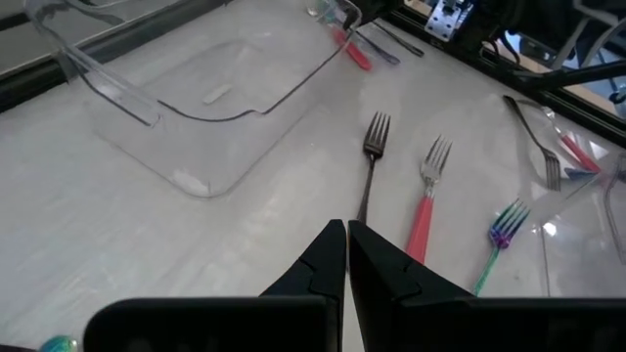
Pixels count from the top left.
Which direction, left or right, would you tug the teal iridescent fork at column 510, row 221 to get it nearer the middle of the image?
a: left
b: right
a
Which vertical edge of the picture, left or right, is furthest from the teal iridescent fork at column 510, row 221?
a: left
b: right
a
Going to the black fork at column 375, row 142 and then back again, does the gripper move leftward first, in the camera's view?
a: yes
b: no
b
